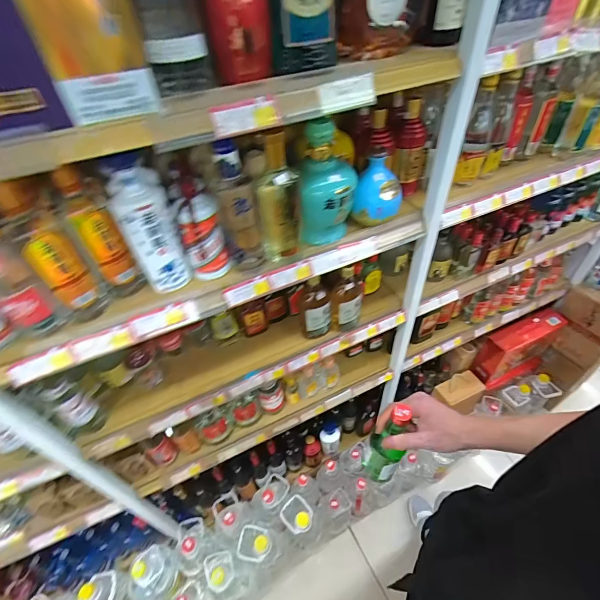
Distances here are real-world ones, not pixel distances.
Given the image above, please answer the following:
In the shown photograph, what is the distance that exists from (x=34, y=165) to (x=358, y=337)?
2.521ft

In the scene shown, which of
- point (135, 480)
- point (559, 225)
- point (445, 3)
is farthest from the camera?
point (559, 225)

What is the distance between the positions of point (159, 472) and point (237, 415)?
10.43 inches

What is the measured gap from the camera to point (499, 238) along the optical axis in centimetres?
95.3

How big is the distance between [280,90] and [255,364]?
0.635m

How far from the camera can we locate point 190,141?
1.415 ft

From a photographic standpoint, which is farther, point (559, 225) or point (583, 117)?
point (559, 225)

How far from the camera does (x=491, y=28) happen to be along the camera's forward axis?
491 mm

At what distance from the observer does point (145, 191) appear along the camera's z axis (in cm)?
51.0

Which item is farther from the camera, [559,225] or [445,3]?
[559,225]

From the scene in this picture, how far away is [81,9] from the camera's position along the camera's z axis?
46.7cm

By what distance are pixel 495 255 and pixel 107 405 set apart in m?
1.116

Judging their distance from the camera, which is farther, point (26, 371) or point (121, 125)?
point (26, 371)

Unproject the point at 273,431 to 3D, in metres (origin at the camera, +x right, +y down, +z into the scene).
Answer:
(-0.083, 0.416, 1.065)

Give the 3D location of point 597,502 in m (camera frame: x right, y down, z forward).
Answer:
(0.306, 0.208, 0.346)

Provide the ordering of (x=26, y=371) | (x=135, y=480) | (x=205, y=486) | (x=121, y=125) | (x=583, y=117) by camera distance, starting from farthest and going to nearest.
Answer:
(x=205, y=486) → (x=135, y=480) → (x=583, y=117) → (x=26, y=371) → (x=121, y=125)

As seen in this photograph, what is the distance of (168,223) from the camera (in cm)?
55.7

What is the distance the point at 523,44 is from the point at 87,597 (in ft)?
5.788

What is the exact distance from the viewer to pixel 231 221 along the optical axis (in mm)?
589

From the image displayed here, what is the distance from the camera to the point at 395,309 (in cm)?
98.9

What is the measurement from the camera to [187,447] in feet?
3.213

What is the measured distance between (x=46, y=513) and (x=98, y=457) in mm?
312

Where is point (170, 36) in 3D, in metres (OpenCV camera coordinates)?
(-0.157, -0.321, 0.410)
